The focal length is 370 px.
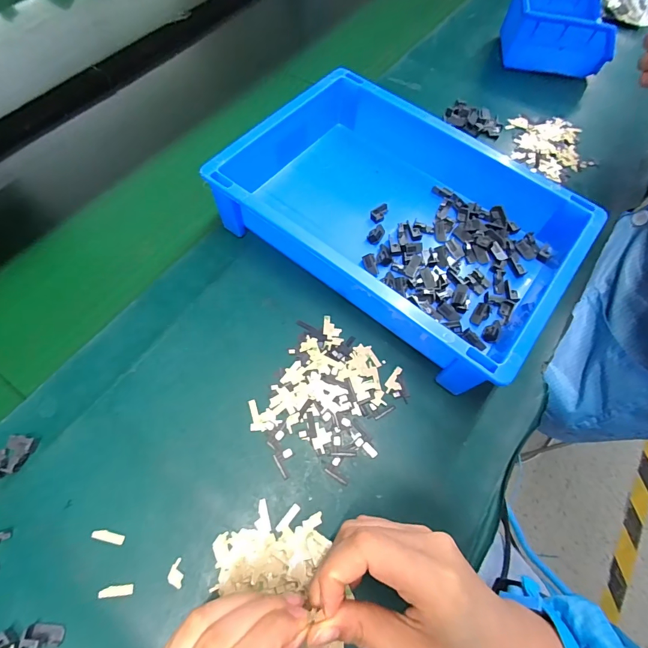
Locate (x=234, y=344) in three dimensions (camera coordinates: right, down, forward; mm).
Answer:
(-80, 19, 335)

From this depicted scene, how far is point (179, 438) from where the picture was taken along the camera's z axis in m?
0.297

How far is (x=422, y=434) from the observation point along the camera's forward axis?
1.029ft

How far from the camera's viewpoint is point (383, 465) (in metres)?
0.298

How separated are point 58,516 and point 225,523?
0.386 ft

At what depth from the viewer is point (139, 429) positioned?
0.297m

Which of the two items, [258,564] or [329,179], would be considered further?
[329,179]

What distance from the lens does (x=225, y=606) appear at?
0.188 m

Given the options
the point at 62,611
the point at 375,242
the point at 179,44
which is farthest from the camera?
the point at 179,44

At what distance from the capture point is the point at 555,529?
920 mm

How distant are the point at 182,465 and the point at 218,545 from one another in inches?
2.48

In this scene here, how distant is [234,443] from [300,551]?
0.092m

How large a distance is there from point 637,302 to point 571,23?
36.7cm

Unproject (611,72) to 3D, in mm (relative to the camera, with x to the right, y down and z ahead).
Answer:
(459, -403, 597)

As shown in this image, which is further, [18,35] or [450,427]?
[18,35]

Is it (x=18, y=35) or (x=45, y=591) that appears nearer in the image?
(x=45, y=591)

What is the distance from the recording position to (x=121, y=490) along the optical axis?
0.279m

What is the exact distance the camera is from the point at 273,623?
17.8cm

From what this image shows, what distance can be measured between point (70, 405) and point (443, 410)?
0.310 m

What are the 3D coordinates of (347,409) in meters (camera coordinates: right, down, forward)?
(0.019, 0.072, 0.313)

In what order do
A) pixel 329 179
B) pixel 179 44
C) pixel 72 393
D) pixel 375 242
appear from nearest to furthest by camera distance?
pixel 72 393, pixel 375 242, pixel 329 179, pixel 179 44

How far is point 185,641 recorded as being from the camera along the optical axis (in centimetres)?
17.8

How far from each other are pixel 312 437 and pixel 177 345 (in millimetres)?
143
